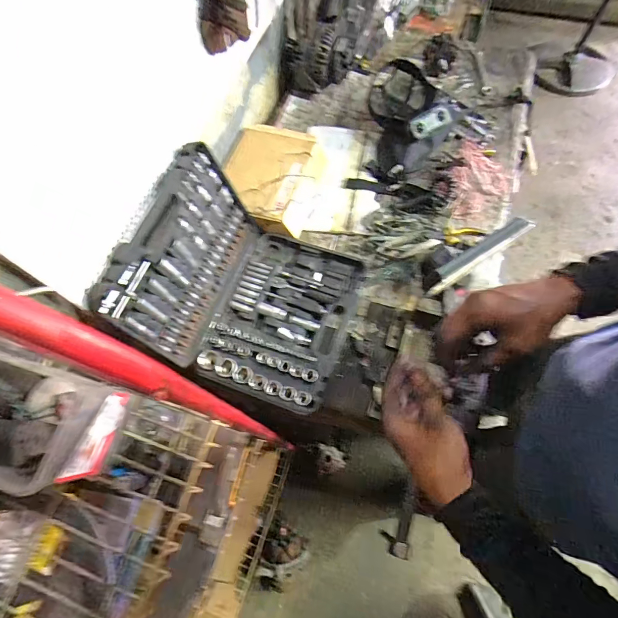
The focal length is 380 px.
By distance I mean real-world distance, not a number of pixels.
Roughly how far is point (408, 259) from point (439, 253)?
0.072 m

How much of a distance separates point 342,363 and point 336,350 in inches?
1.29

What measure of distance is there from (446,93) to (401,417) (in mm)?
1110

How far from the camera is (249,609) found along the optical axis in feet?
3.778

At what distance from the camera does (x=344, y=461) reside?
124.8 centimetres

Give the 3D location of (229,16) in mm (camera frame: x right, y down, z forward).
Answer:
(-143, -528, 682)

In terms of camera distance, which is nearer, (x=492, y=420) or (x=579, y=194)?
(x=492, y=420)

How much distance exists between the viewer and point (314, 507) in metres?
1.230

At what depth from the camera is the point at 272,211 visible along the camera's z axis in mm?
908

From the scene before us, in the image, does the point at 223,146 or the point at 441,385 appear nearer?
the point at 441,385

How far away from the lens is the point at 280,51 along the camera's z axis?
1085mm

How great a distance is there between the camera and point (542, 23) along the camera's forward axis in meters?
2.022

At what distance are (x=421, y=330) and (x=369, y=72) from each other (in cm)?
93.9

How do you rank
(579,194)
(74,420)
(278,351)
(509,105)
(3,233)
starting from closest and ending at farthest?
(74,420) < (3,233) < (278,351) < (509,105) < (579,194)

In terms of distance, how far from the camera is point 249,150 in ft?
3.104

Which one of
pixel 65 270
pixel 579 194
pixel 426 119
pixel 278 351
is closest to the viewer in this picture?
pixel 65 270

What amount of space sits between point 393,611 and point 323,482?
0.413 metres

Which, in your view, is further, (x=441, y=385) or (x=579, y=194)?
(x=579, y=194)

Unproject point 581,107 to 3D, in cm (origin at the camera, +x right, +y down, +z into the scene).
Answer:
(127.6, -94.2, 176.7)

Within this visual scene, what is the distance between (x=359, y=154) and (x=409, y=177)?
17.1 cm

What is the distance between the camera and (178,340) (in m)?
0.793

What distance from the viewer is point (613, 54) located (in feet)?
6.335

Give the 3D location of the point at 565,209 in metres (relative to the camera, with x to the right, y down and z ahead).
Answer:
(1.133, -0.438, 1.665)
